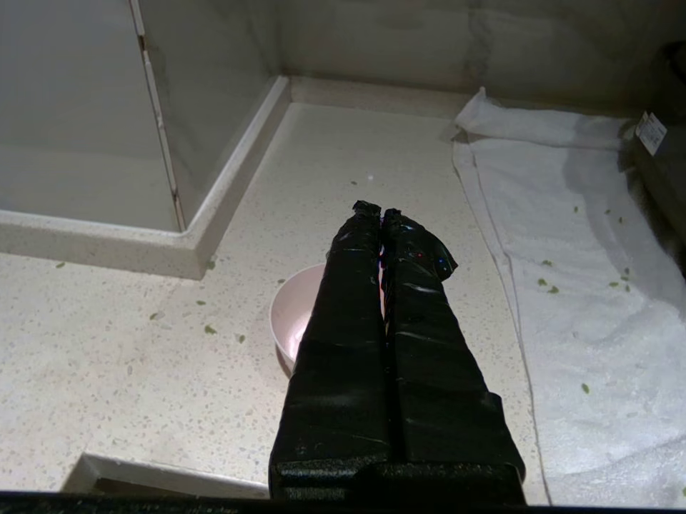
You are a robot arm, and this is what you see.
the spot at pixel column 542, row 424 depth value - 35.1 centimeters
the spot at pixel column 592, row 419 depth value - 35.5 centimeters
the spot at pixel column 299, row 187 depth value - 56.9 centimeters
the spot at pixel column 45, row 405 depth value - 33.7 centimeters
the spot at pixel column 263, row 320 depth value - 41.0 centimeters
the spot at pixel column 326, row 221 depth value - 52.1 centimeters
